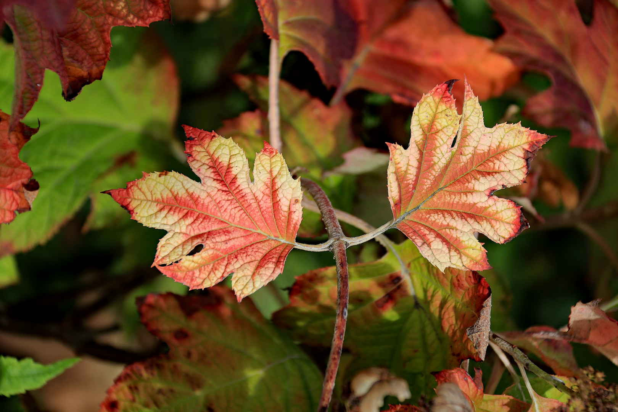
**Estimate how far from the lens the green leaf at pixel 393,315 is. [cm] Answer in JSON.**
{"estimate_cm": 21.9}

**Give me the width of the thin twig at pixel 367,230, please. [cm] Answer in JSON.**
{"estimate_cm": 0.3}

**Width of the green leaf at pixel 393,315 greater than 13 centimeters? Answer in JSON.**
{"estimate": false}

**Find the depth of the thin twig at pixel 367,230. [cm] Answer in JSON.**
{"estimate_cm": 21.4}

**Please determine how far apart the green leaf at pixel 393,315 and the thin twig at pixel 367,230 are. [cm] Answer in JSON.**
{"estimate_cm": 3.5}

